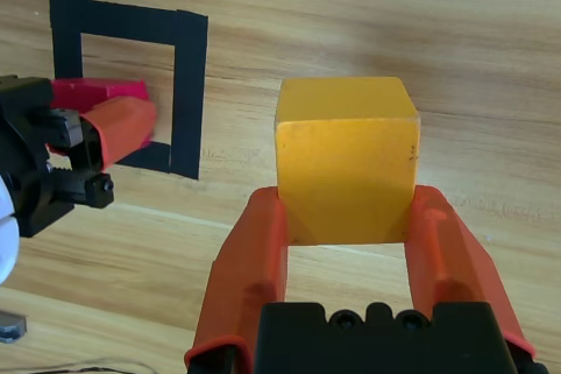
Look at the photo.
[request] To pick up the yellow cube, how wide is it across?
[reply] 3.9 centimeters
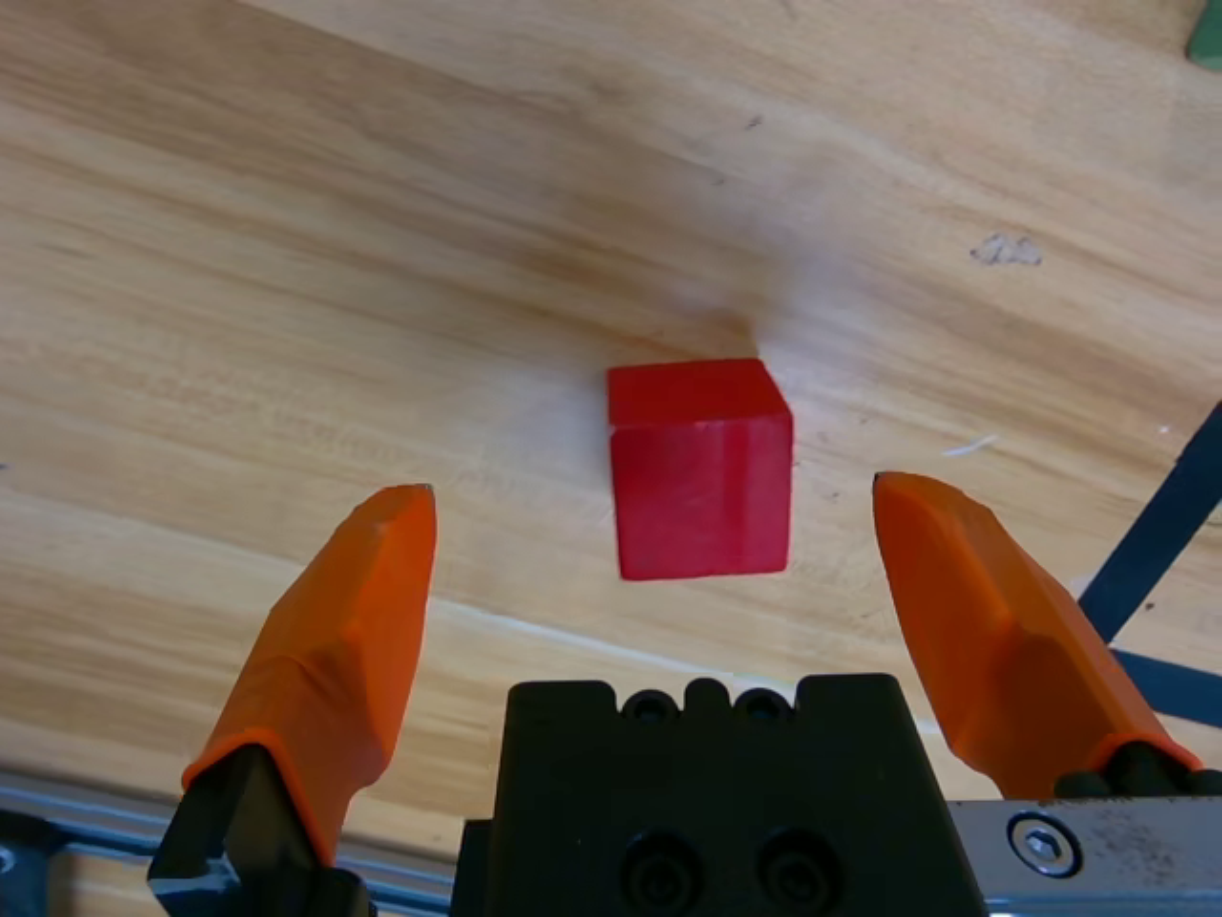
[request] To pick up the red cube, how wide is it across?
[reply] 3.9 centimeters
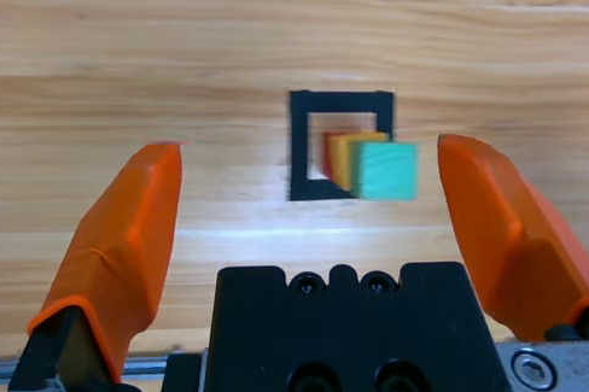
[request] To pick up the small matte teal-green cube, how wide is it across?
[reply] 5.3 centimeters
